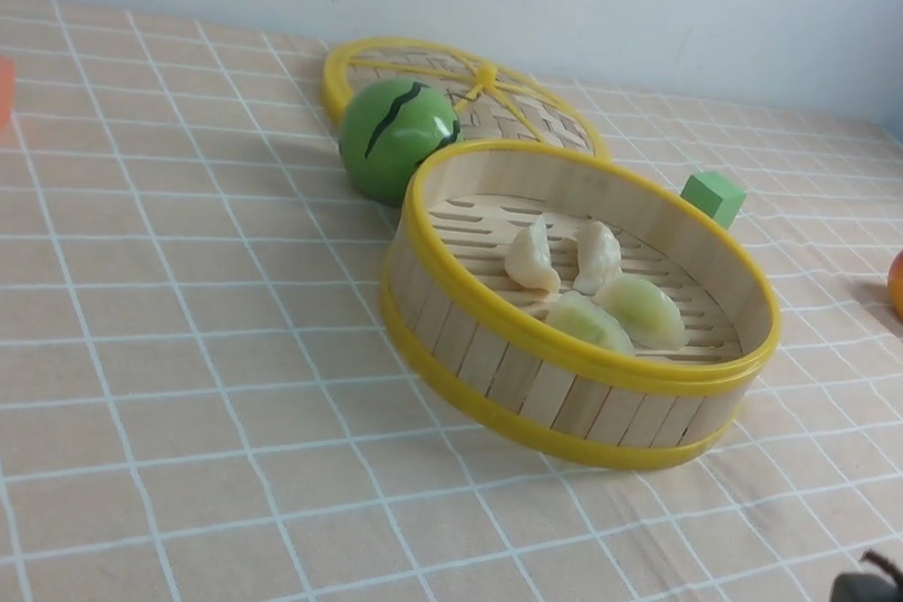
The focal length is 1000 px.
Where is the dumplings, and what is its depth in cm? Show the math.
Location: (530, 259)
Edges: (520, 229), (536, 290)
Size in the image = √((536 - 520)² + (290 - 229)²) = 63 px
Real size ≈ 3.8 cm
Depth = focal length · real size / size in the image = 1000 · 3.8 / 63 = 60.3 cm
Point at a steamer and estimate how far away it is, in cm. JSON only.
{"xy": [514, 329], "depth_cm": 48.7}
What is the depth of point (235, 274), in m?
0.557
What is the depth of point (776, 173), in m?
0.974
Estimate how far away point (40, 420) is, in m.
0.429
